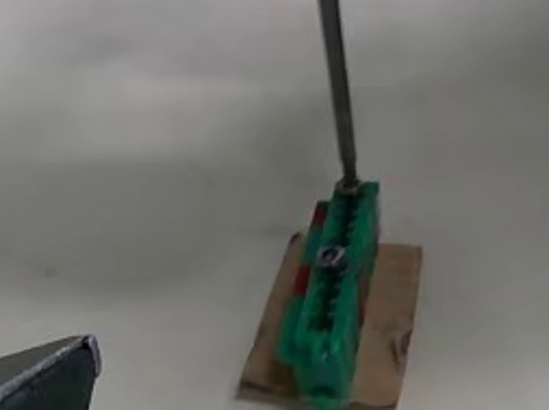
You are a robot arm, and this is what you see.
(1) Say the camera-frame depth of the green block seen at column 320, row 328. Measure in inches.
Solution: The camera is 5.6 inches from the green block seen at column 320, row 328.
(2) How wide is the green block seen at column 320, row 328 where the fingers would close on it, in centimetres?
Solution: Somewhere near 1.2 centimetres.
